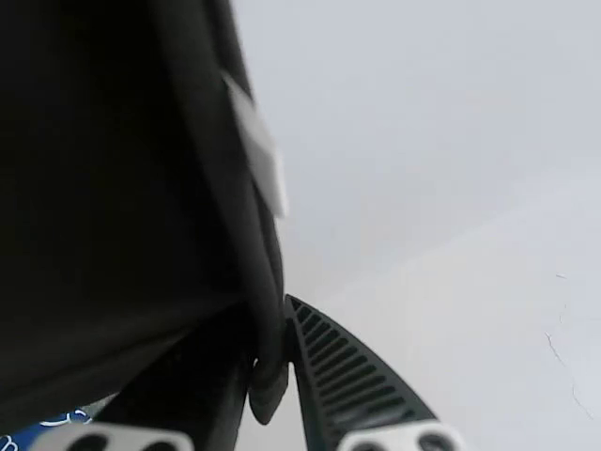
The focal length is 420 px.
Quick one: depth of point (326, 247)?
a) 23.9 in
b) 40.1 in
a
Along the viewing direction, how far away is point (587, 349)?
a) 2.4 in
b) 4.9 in
c) 20.7 in
d) 10.0 in
c
Estimate the distance from the camera to point (288, 127).
a) 14.0 in
b) 21.3 in
b
Estimate the distance from the camera to point (517, 178).
a) 21.6 in
b) 37.9 in
a
